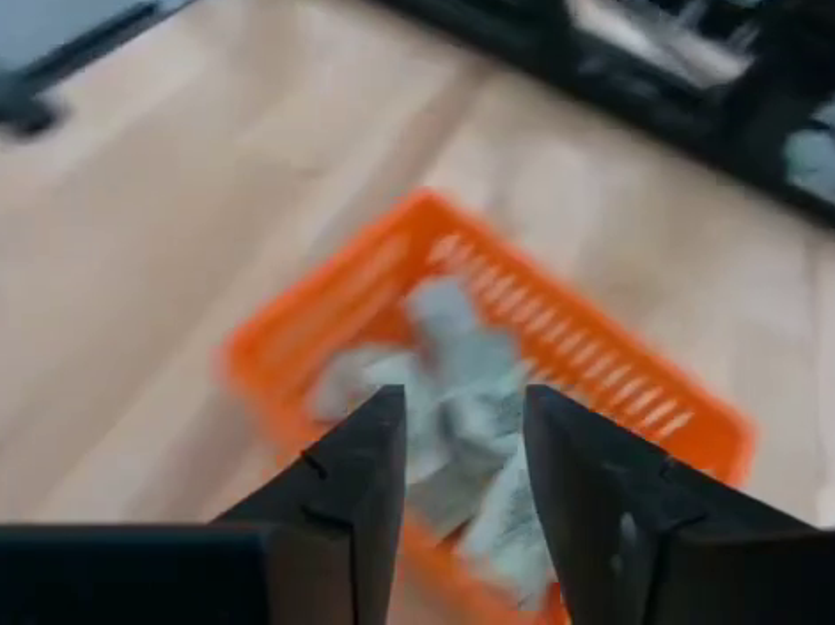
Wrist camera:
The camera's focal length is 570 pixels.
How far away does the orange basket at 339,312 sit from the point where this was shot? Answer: 20.7 cm
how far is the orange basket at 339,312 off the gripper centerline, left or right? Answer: 3.6 cm to the left
